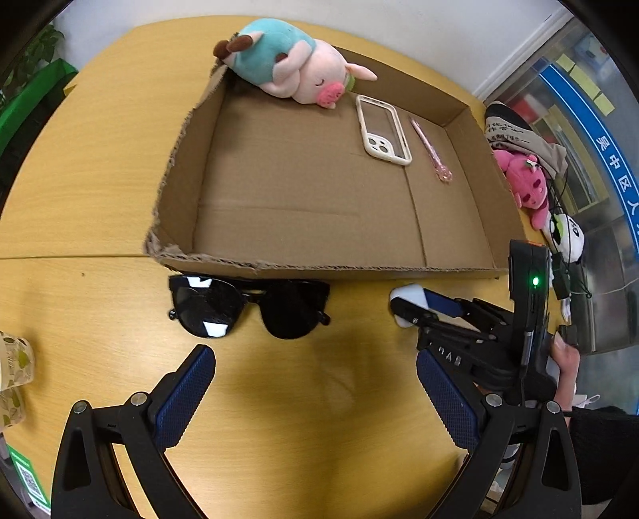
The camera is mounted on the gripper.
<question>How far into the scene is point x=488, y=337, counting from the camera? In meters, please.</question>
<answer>0.148 m</answer>
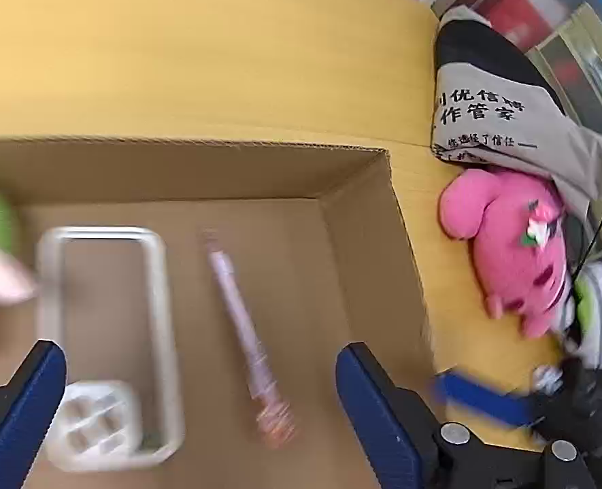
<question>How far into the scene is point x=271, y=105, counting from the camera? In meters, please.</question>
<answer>0.391 m</answer>
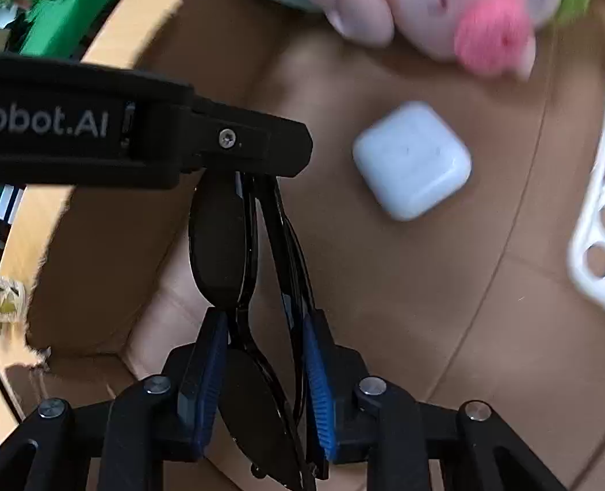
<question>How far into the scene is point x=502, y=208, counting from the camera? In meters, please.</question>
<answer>0.147 m</answer>
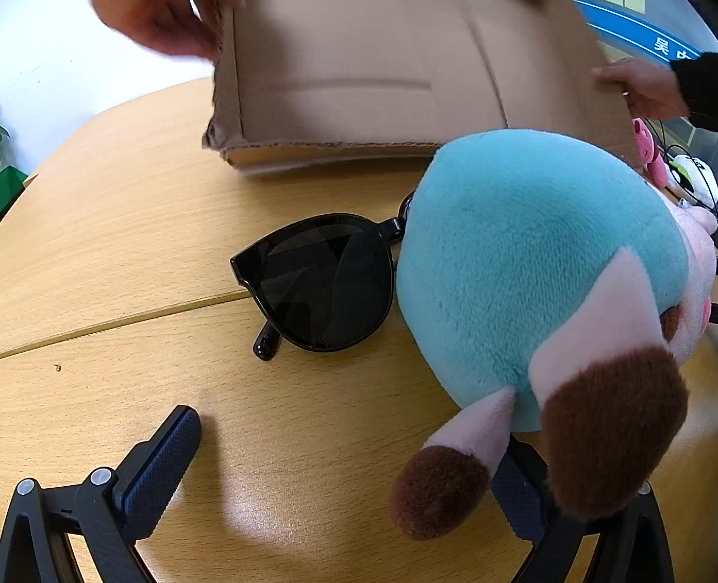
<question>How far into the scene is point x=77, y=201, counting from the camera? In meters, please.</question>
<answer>0.204 m</answer>
